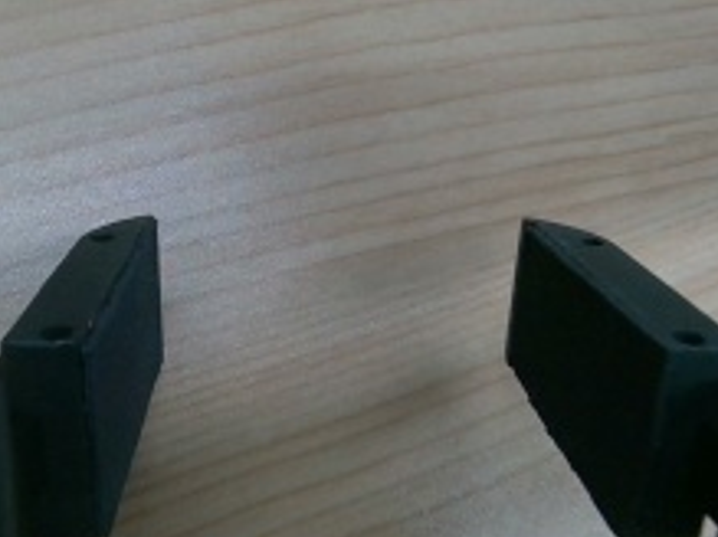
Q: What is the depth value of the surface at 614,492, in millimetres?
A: 81mm
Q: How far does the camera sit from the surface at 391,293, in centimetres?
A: 12.0cm
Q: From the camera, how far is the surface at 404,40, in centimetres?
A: 13.8cm
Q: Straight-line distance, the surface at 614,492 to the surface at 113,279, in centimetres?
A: 5.9cm
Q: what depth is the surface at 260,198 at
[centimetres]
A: 11.8cm
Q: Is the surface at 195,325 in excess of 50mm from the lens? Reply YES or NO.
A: YES
